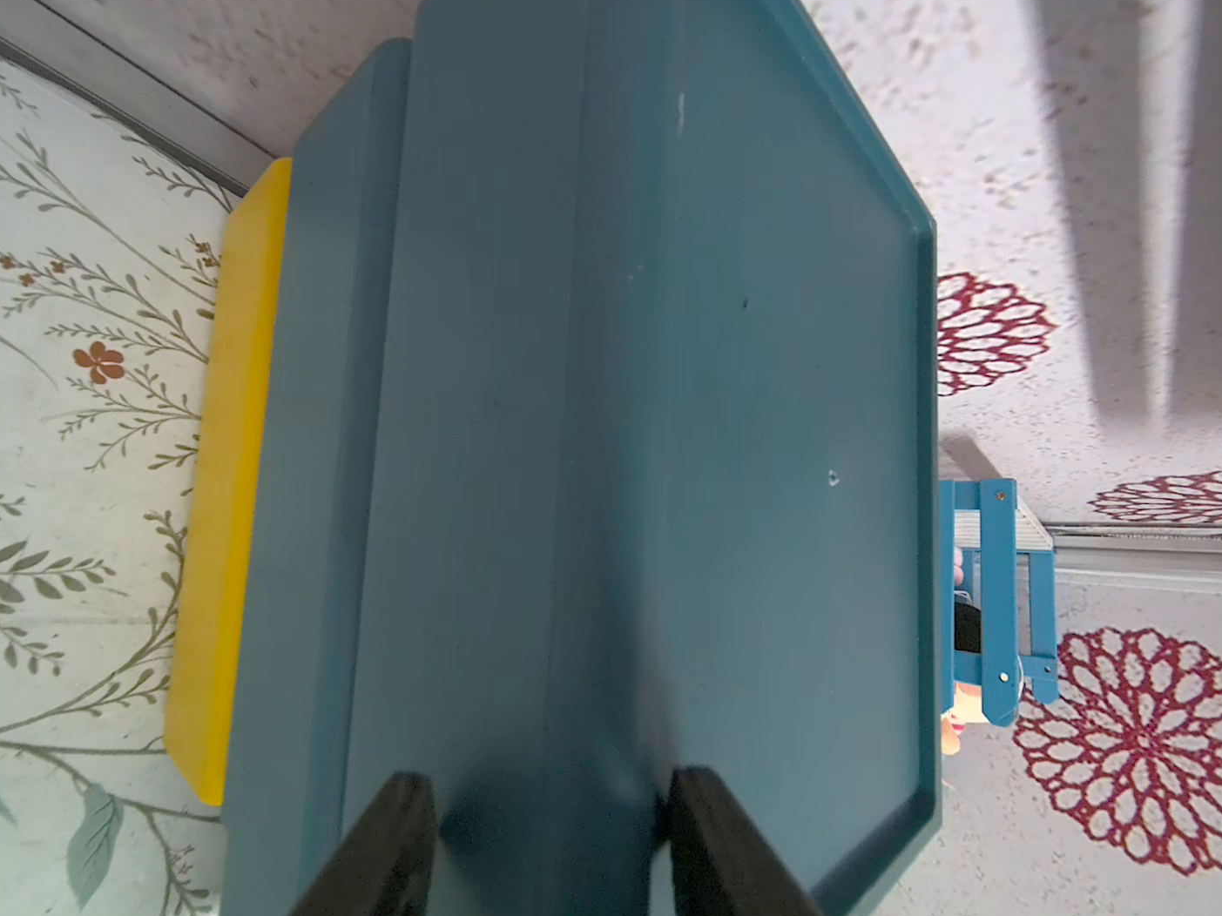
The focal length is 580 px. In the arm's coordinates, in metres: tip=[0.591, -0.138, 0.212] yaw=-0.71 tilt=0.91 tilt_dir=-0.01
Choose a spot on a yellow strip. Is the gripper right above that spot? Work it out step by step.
Yellow strip: at (213, 498)
Going straight down, the gripper lands at: (565, 800)
Offset right in the picture ≈ -0.013 m
Offset up in the picture ≈ 0.048 m
Picture right, in the arm's axes = (cos(yaw), sin(yaw)) = (cos(-0.71), sin(-0.71)) = (0.758, -0.652)
Picture up, in the arm's axes = (-sin(yaw), cos(yaw)) = (0.652, 0.758)
Move = offset right · picture right + offset up · picture up = -0.013 · (0.758, -0.652) + 0.048 · (0.652, 0.758) = (0.021, 0.045) m
Target = tip + move = (0.591, -0.138) + (0.021, 0.045) = (0.612, -0.093) m
Distance to move = √(0.021² + 0.045²) = 0.050 m
Lined up (within 0.02 m)? 0.050 ≥ 0.02, so no
